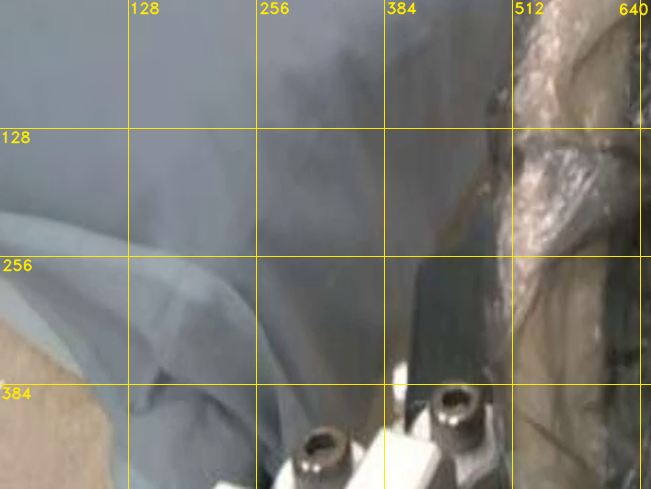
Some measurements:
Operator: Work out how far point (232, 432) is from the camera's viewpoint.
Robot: 0.285 m.
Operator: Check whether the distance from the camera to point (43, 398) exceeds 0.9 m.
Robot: No.
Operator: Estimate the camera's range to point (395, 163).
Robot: 0.376 m.
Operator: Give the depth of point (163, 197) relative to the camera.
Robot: 0.293 m.
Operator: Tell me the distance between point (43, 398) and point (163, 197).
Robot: 0.391 m.
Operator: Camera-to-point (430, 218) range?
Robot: 0.434 m.
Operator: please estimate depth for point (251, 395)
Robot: 0.291 m.
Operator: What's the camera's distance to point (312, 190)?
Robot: 0.320 m.
